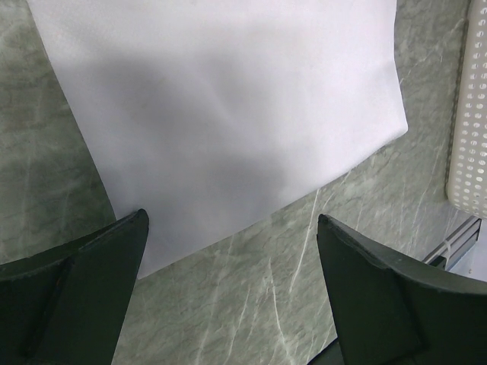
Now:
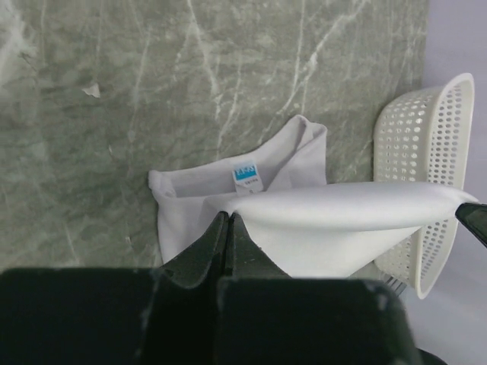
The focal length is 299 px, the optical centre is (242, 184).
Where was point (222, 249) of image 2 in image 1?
on the gripper
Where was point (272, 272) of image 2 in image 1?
on the gripper
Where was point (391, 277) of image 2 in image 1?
[460, 227]
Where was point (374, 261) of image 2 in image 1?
[447, 197]
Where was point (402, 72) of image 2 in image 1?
out of view
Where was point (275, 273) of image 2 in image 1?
on the gripper
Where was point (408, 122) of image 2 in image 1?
out of view
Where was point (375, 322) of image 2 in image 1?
on the gripper
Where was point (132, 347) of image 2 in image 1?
on the gripper
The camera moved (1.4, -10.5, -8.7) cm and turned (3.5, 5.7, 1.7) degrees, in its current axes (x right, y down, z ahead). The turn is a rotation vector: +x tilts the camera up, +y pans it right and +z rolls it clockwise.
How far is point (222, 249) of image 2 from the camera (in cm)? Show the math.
In image 1: it moves with the camera, so can't triangulate
Estimated depth ≈ 9.7 cm
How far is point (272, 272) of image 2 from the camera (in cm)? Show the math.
In image 1: it moves with the camera, so can't triangulate
Estimated depth ≈ 7.9 cm
